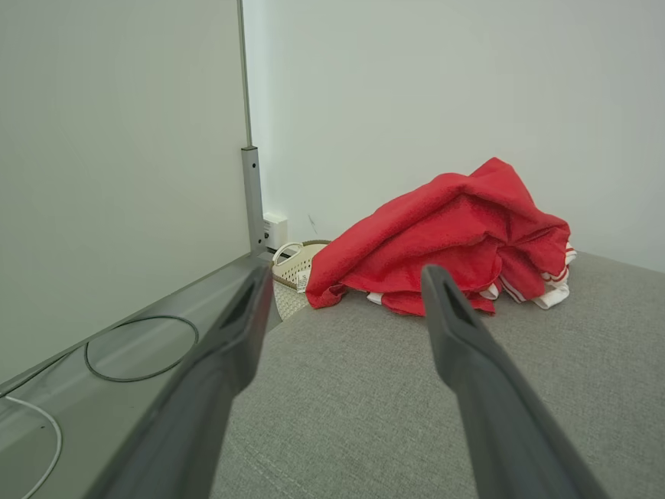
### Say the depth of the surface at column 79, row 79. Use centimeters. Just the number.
59.7

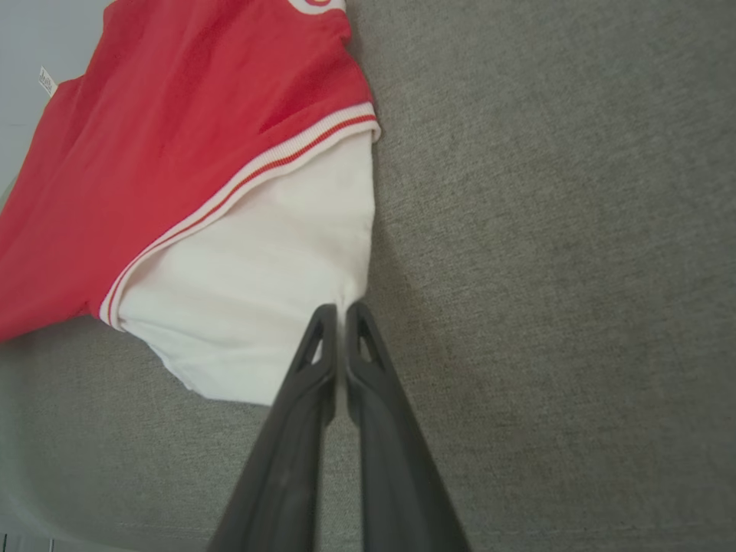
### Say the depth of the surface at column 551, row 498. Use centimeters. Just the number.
10.3

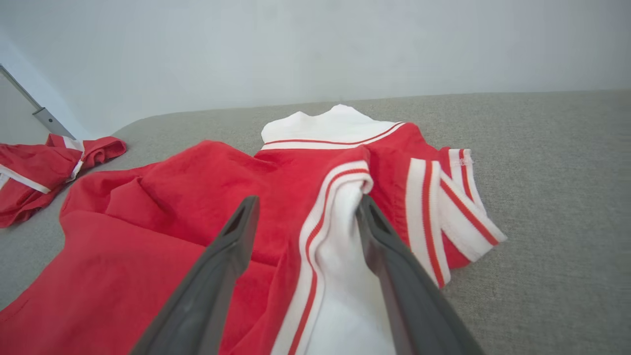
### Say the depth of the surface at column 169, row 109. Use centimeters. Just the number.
66.5

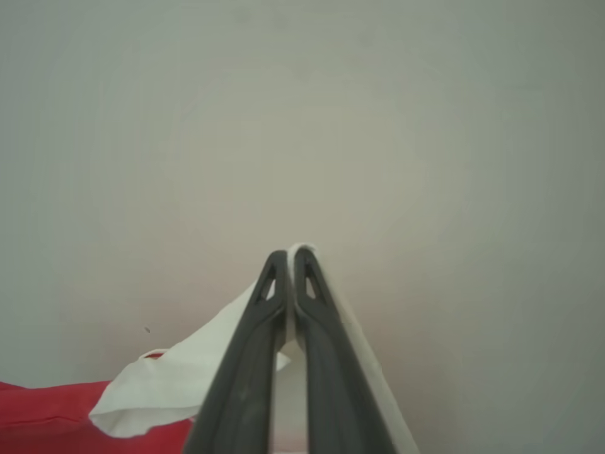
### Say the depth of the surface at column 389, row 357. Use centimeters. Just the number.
31.3

